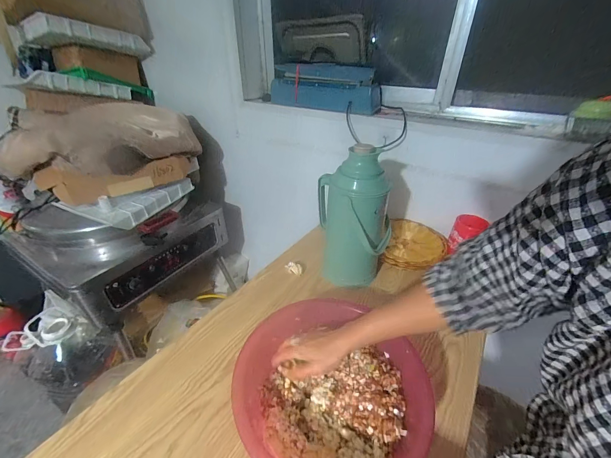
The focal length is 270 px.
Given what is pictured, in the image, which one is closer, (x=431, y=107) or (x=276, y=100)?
(x=431, y=107)

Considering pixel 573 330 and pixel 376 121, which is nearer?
pixel 573 330

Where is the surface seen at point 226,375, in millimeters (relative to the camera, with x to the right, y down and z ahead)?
(-164, 305, 571)

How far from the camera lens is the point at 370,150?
62.7 cm

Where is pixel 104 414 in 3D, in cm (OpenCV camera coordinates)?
(-37.1, 34.3, 50.6)

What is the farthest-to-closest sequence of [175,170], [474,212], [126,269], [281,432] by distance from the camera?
[175,170] > [126,269] > [474,212] > [281,432]

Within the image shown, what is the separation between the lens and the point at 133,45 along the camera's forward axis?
1318mm

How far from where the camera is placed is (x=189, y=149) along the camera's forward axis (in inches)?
46.66

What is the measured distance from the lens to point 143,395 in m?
0.533

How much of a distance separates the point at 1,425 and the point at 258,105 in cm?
174.1

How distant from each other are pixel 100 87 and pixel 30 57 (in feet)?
1.070

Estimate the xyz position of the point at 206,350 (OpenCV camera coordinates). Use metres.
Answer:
(-0.228, 0.280, 0.632)

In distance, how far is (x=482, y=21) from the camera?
2.364 feet

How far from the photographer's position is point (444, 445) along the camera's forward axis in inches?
18.70

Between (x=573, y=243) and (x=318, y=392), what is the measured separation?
1.469 feet

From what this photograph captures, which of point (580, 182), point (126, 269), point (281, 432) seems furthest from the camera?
point (126, 269)

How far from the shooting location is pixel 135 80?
1415 millimetres

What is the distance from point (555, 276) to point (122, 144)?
44.44 inches

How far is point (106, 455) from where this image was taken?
460 millimetres

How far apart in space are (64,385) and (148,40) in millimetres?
1652

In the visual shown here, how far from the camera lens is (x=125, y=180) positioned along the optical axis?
1.027m

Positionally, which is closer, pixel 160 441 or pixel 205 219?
pixel 160 441

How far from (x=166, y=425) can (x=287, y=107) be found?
1019 mm
